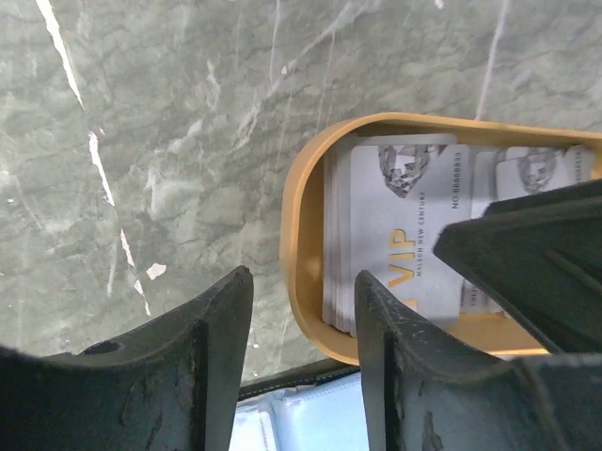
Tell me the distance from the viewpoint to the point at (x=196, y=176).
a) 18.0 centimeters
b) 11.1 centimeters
a) 18.0 centimeters
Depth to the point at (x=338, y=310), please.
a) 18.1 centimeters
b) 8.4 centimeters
a) 18.1 centimeters
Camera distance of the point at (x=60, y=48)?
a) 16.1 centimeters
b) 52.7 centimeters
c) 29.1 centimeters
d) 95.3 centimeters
a) 16.1 centimeters
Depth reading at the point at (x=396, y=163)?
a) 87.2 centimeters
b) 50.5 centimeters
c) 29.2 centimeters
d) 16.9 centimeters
d) 16.9 centimeters
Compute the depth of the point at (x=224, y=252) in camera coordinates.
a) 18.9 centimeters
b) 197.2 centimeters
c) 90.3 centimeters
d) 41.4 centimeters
a) 18.9 centimeters
